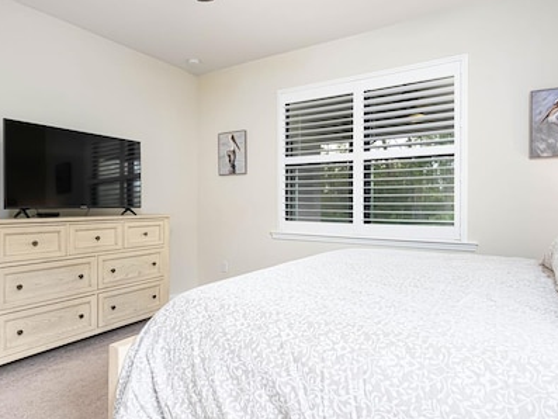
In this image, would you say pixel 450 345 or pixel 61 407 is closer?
pixel 450 345

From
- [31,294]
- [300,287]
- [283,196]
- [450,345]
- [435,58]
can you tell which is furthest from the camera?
[283,196]

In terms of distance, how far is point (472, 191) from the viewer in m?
2.69

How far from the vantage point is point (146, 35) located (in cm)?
316

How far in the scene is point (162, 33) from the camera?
10.2ft

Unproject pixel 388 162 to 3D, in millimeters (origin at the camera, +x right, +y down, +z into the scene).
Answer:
(942, -405, 3057)

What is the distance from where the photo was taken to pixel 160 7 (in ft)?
8.86

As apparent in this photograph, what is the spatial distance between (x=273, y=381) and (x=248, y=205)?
2.96 metres

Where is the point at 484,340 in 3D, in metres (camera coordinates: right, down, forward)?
(0.47, 0.30, 0.82)

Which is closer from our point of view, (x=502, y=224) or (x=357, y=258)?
(x=357, y=258)

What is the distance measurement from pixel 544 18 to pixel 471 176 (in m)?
1.15

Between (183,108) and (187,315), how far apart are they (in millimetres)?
3326

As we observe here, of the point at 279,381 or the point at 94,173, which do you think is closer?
the point at 279,381

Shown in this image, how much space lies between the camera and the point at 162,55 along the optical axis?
141 inches

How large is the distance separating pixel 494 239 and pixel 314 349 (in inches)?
90.3

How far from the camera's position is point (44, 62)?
112 inches

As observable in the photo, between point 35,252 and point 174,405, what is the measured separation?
182cm

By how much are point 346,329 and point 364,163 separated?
2.43 metres

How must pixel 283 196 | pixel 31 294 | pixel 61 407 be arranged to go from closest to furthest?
pixel 61 407
pixel 31 294
pixel 283 196

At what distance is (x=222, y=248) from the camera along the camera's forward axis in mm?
3981

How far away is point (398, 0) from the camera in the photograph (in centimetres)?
261

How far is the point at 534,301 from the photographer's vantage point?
1.15 metres

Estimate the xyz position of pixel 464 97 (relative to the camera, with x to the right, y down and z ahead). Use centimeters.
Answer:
(141, -85, 270)
